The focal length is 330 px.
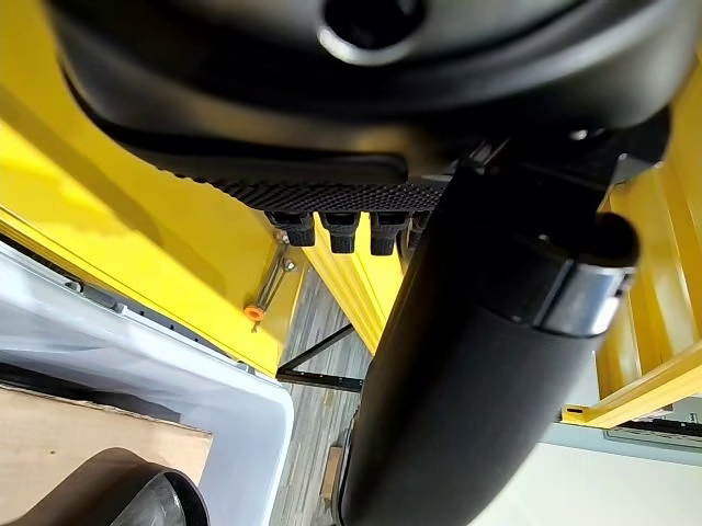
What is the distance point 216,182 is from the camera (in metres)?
0.073

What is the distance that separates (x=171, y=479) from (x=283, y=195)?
1.104 ft

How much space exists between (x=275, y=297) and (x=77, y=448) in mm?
594

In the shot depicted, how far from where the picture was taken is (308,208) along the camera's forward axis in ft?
0.299

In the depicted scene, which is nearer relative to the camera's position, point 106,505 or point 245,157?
point 245,157

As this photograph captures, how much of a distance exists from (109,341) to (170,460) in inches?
7.99

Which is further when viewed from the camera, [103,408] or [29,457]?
[103,408]

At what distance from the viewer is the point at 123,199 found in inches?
18.59

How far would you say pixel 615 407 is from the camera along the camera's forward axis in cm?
54.9

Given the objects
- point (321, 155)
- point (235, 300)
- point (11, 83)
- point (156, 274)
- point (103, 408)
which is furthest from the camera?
point (235, 300)

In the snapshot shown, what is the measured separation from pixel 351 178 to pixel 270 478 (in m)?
0.446

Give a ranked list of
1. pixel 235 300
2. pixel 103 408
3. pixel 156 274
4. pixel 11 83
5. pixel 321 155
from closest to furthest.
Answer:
pixel 321 155 → pixel 103 408 → pixel 11 83 → pixel 156 274 → pixel 235 300

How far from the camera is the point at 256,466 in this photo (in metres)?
0.410

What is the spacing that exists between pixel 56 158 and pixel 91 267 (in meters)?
0.138

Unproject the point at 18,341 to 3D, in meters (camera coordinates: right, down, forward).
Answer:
(-0.232, 0.043, 0.220)

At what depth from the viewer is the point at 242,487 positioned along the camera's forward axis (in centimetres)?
40.0

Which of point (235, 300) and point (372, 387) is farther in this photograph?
point (235, 300)

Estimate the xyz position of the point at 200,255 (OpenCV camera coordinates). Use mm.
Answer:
(-303, -37, 610)

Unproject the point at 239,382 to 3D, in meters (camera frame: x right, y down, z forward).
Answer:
(-0.124, 0.105, 0.326)

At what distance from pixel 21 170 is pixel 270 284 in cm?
50.2

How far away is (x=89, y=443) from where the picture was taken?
268 mm

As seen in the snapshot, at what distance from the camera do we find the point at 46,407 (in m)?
0.239

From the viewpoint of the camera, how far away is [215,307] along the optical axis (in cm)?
65.9
